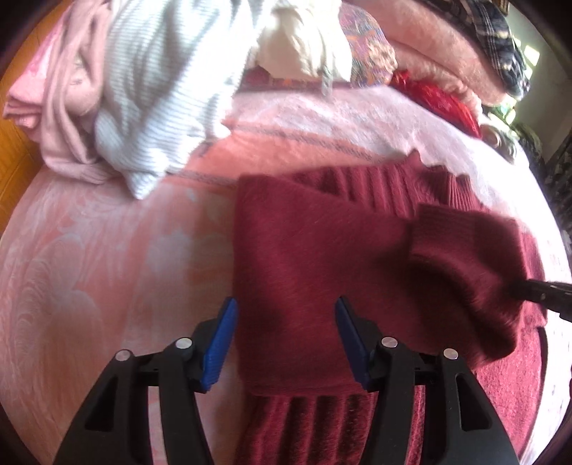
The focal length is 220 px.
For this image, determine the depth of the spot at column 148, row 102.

Roughly 15.8 centimeters.

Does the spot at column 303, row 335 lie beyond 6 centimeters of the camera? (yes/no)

Yes.

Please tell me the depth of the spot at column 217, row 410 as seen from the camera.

Roughly 12.2 centimeters.

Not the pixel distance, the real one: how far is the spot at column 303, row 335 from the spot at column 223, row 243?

Roughly 10.5 centimeters.

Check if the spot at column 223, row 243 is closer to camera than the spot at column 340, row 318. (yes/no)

No.

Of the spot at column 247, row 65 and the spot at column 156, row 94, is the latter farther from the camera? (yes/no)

No.

